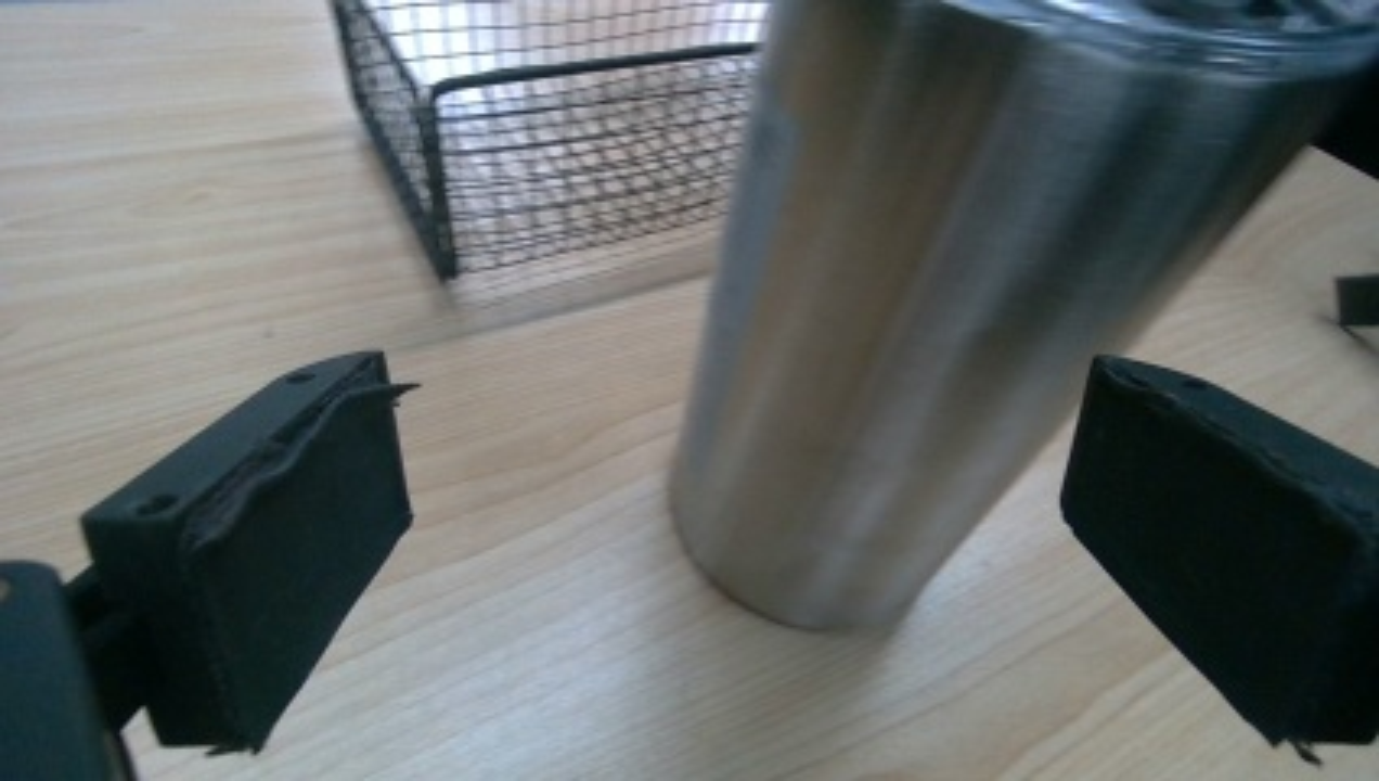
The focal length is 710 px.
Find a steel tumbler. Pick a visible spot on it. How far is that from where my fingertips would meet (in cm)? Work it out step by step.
Where the fingertips would meet: pixel (752, 403), depth ≈ 11.2 cm
Steel tumbler: pixel (873, 333), depth ≈ 12.4 cm
Forward = object depth − fingertip depth = 12.4 − 11.2 = 1.2 cm
Right of the fingertips ≈ 2.2 cm
Down from the fingertips ≈ -1.2 cm
Distance = √(forward² + right² + down²) = √(1.2² + 2.2² + (-1.2)²) = 2.8 cm
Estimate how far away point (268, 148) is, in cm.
32.6
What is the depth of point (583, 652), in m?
0.194
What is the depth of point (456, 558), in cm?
20.7
